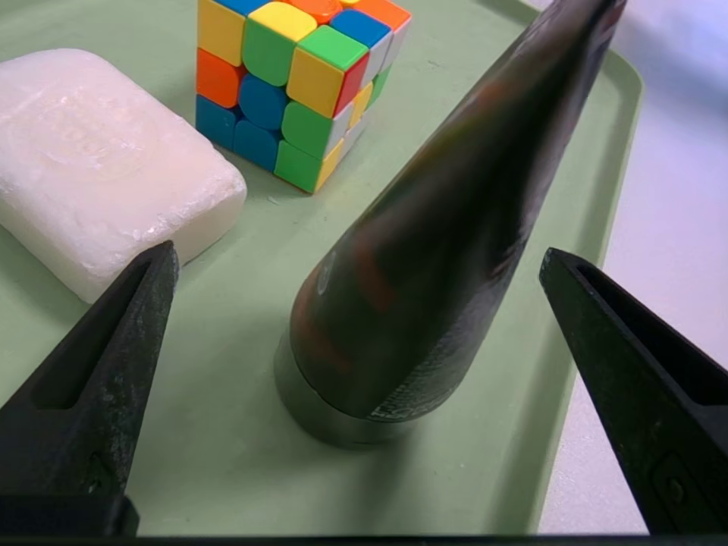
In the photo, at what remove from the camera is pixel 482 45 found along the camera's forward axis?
0.31 metres

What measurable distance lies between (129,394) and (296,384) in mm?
47

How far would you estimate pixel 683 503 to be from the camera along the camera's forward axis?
0.258 feet

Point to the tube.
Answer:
[435,250]

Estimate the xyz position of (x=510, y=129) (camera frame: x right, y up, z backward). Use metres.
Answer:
(0.019, 0.019, -0.066)

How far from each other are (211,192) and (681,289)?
21.1cm

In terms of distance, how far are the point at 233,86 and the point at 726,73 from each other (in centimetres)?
42.3

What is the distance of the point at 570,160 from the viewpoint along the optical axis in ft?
0.86

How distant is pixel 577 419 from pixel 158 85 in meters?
0.21

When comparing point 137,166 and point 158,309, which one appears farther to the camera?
point 137,166

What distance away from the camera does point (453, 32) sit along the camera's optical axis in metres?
0.31

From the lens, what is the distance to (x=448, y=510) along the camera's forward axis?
0.449 feet

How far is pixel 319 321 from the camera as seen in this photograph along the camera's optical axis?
0.10 metres

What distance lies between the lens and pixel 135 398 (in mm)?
89

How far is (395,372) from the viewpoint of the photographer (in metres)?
0.10

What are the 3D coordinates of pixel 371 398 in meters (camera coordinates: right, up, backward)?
(0.001, -0.027, -0.105)

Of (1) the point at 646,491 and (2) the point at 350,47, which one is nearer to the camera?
(1) the point at 646,491

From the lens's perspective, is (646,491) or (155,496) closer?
(646,491)
